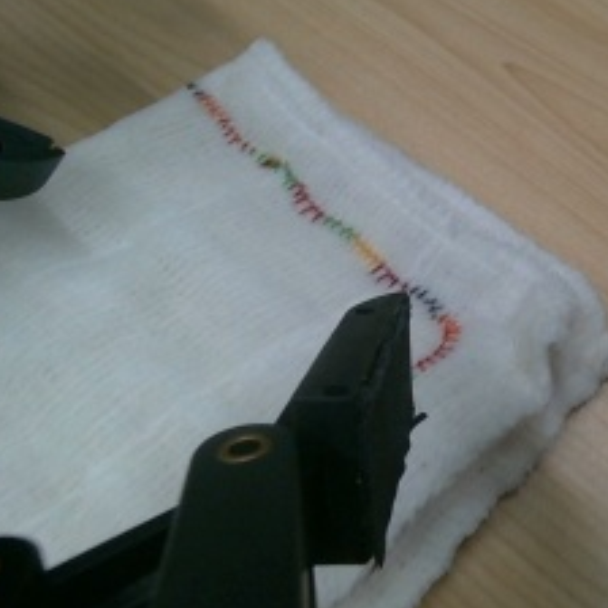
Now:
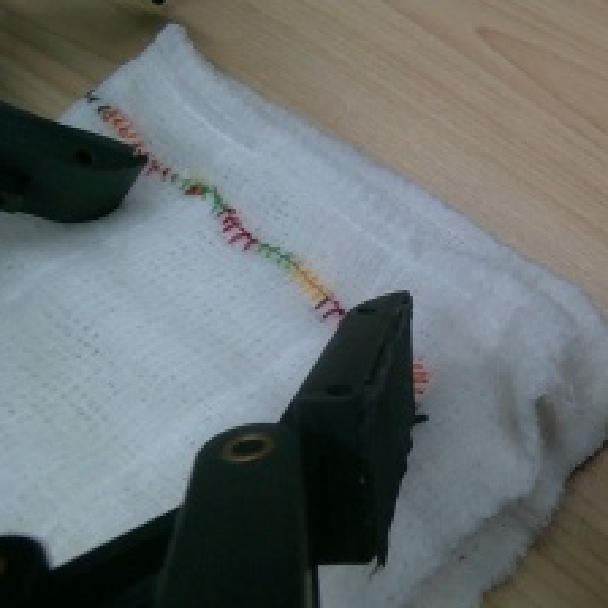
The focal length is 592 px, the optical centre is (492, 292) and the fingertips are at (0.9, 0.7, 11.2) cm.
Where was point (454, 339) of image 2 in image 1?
[481, 304]
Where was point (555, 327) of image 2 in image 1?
[563, 295]
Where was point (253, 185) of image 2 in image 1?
[320, 167]
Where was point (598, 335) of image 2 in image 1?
[595, 309]
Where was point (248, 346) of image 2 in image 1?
[318, 297]
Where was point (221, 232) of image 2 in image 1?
[293, 203]
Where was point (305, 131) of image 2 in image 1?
[364, 131]
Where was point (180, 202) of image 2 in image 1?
[257, 172]
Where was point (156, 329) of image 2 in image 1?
[244, 278]
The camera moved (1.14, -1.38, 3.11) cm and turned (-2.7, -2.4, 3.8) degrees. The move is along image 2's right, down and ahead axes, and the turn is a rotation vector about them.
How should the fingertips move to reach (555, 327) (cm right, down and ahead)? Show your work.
In image 1: (563, 295)
Lens distortion: small
Without the rotation = (563, 295) rotated by (2.7, 2.4, -3.8) degrees = (587, 261)
Disparity in y = 261 - 327 = -66 px
Pixels from centre = 261 - 292 = -31 px
Depth = (focal length * move down - pixels from centre * move ahead) / disparity = (592 * (-1.38) - (-31) * 3.11) / (-66) = (-816.96 - (-96.41)) / (-66) = -720.55 / (-66) = 10.9 cm
Right of the camera = (x - centre x) * depth / focal length = (555 - 492) * 10.9 / 592 = 1.2 cm
Down from the camera = (y - centre y) * depth / focal length = (327 - 292) * 10.9 / 592 = 0.6 cm
Offset = (right, down, depth) - fingertips = (1.2, 0.6, 10.9) - (0.9, 0.7, 11.2) = (0.3, -0.1, -0.3) cm
Would closing now pinch that exact spot? yes
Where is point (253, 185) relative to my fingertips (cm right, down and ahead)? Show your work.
In image 1: (320, 167)
Lens distortion: small
Without the rotation = (320, 167) rotated by (2.7, 2.4, -3.8) degrees = (336, 150)
Disparity in x = 336 - 253 = 83 px
Pixels from centre = 336 - 492 = -156 px
Depth = (focal length * move right - pixels from centre * move ahead) / disparity = (592 * 1.14 - (-156) * 3.11) / 83 = (674.88 - (-485.16)) / 83 = 1160.04 / 83 = 14.0 cm
Right of the camera = (x - centre x) * depth / focal length = (253 - 492) * 14.0 / 592 = -5.7 cm
Down from the camera = (y - centre y) * depth / focal length = (185 - 292) * 14.0 / 592 = -2.5 cm
Offset = (right, down, depth) - fingertips = (-5.7, -2.5, 14.0) - (0.9, 0.7, 11.2) = (-6.6, -3.2, 2.8) cm
Would closing now pinch that exact spot? no
